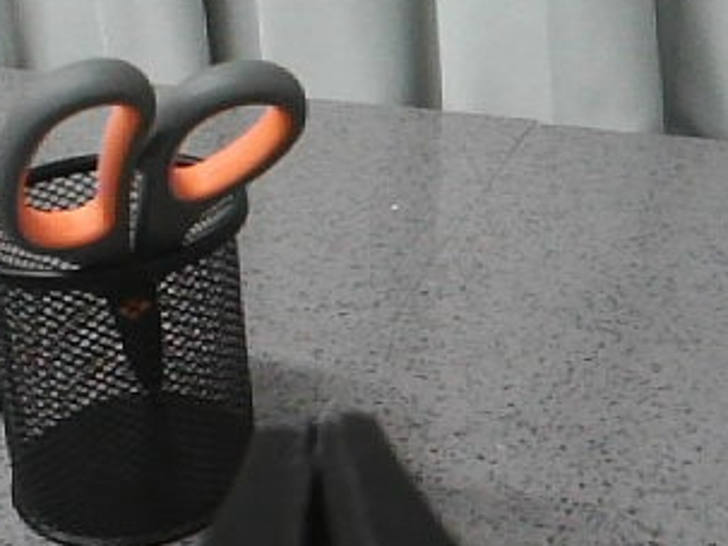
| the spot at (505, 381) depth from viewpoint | 43.9 cm. |
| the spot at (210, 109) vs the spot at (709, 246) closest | The spot at (210, 109). |
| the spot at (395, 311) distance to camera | 48.6 cm. |
